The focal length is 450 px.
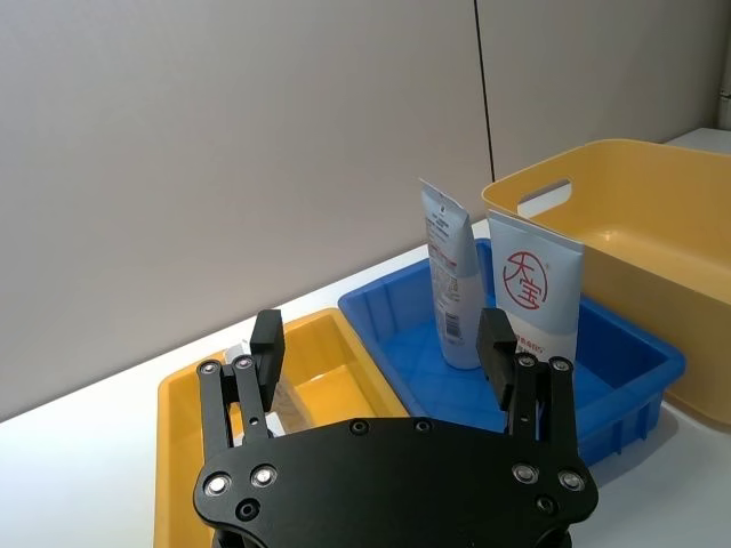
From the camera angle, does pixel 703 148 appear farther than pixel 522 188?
Yes

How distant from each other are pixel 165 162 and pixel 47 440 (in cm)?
30.8

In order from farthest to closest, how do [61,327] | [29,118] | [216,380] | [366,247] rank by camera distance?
[366,247], [61,327], [29,118], [216,380]

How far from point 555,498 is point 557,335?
0.627 ft

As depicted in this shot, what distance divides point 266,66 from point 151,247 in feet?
0.742

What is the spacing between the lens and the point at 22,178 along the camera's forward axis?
40.5 cm

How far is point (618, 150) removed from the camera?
1.509 ft

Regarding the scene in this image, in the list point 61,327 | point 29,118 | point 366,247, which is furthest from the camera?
point 366,247

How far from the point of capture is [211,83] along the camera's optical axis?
1.451 ft

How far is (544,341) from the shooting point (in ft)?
0.936

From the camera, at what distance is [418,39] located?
518 millimetres

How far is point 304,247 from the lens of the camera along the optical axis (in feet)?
1.871

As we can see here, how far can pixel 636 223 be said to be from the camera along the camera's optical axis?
48.4 cm

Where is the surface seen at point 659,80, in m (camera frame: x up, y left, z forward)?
(0.291, -0.443, 0.666)

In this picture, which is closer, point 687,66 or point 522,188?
point 522,188

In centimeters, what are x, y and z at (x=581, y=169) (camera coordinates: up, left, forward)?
(11.2, -23.1, 47.3)

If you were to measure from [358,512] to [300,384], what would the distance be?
14.86 inches

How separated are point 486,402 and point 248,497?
33.3 centimetres

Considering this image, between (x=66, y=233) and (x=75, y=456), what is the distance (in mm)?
220

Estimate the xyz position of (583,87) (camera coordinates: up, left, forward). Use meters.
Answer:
(0.258, -0.302, 0.613)

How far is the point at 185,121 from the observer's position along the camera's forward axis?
1.464 feet

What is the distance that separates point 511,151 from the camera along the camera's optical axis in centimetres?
60.9
